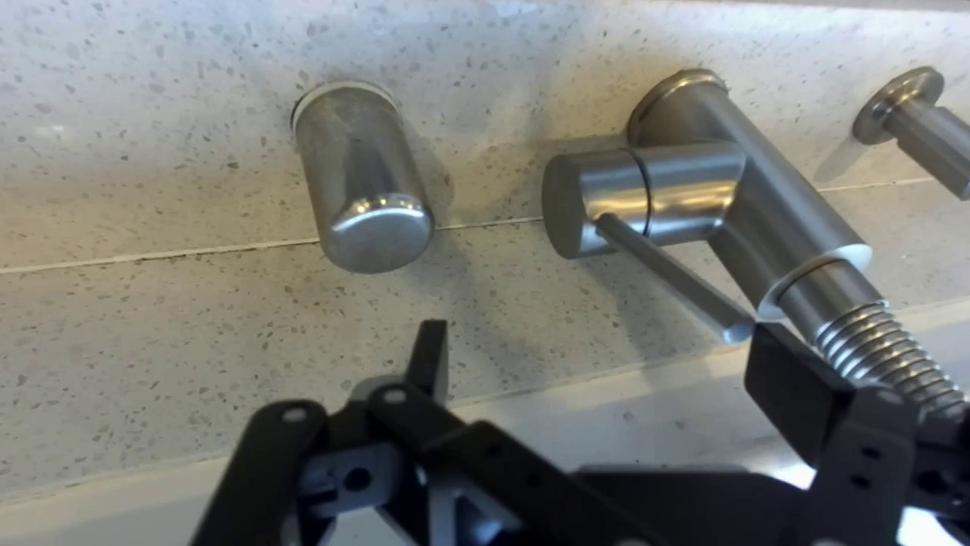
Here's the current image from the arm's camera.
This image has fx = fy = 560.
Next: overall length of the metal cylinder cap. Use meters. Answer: About 0.079 meters
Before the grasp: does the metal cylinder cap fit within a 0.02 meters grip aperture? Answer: No
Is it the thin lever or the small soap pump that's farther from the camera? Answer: The small soap pump
